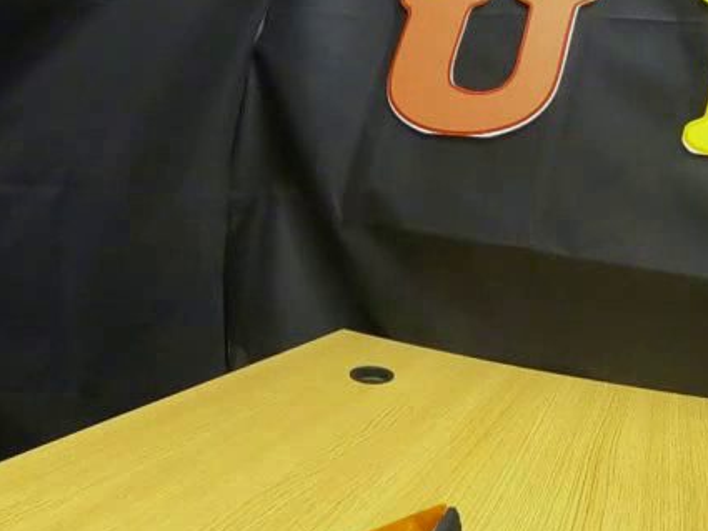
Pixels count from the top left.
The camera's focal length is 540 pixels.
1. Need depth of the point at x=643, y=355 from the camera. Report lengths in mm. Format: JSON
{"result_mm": 567}
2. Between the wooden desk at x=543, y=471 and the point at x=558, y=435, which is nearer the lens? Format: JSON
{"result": "wooden desk at x=543, y=471"}
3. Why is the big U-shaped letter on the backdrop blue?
It isn't blue; it's orange.
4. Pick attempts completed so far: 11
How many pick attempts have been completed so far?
11 pick attempts
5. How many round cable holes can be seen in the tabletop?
One
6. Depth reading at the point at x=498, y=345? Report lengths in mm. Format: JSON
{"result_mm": 680}
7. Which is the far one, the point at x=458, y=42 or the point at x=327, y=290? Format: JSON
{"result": "point at x=327, y=290"}
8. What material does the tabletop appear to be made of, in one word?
Wood
